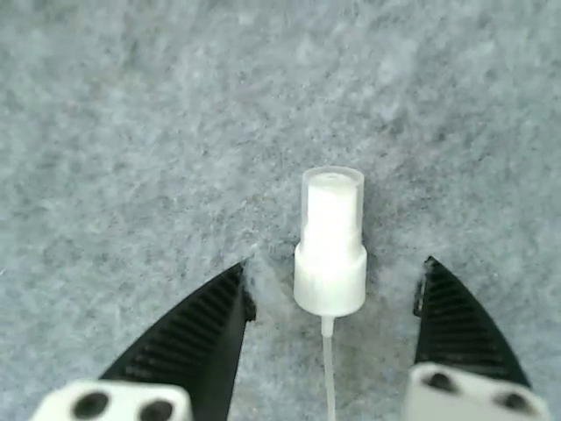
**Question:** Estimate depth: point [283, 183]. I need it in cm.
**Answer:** 12.4 cm.

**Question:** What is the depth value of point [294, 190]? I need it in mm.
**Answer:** 125 mm.

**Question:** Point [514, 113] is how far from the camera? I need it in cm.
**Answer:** 11.4 cm.

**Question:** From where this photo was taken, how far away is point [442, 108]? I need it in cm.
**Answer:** 11.4 cm.

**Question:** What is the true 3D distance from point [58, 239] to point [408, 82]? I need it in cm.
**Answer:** 12.1 cm.

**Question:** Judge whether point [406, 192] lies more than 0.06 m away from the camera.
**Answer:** Yes.

